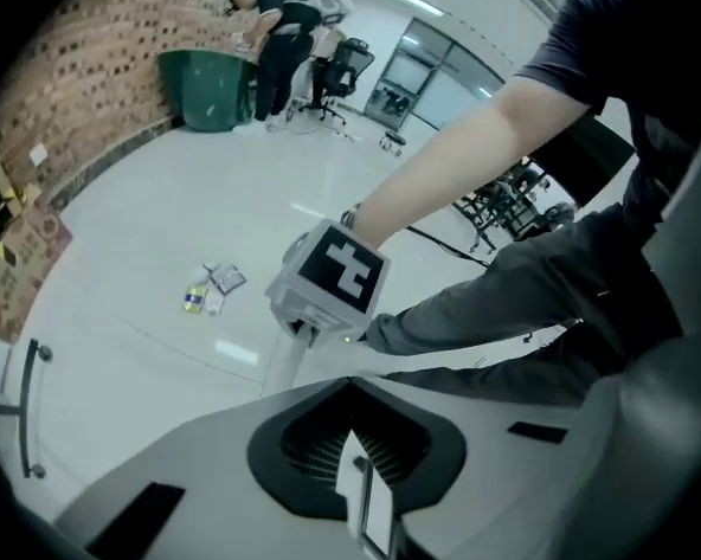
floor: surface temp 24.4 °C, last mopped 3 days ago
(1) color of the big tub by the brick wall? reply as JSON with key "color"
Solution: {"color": "green"}
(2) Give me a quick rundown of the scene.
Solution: An indoor room with a shiny pale floor, seen through a wide-angle camera. Someone in dark clothes reaches in from the right, by a device with a black and white marker on it. A few small packages lie on the floor, and there are people and furniture in the background.
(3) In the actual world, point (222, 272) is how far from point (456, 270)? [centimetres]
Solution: 142cm
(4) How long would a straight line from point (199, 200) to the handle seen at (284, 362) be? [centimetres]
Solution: 85cm
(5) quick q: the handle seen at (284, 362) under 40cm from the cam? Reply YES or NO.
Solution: NO
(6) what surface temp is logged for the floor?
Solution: 24.4 °C
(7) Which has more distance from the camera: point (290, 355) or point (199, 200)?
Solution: point (199, 200)
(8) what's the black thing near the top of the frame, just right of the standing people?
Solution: It's an office chair.
